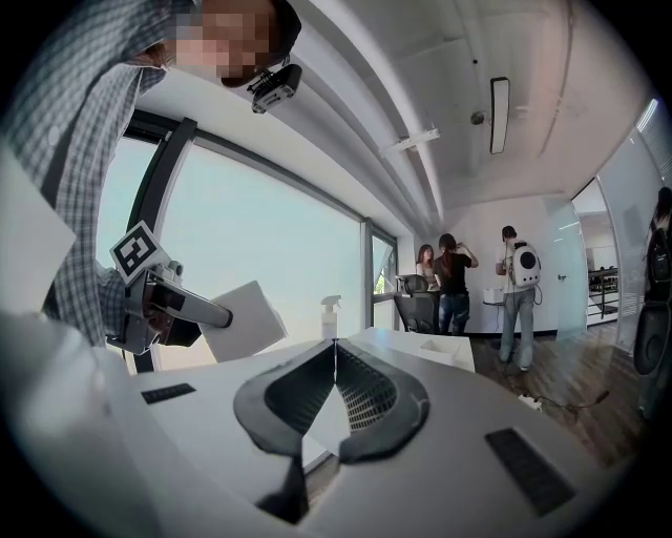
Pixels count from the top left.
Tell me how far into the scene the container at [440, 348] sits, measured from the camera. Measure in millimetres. 514 mm from the camera.
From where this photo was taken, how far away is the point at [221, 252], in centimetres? 73.1 cm, roughly.
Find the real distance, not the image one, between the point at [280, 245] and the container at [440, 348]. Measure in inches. Roughly 40.8 in in a straight line.
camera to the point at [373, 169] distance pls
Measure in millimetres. 1260 mm, roughly.
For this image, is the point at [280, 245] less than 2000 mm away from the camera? Yes.
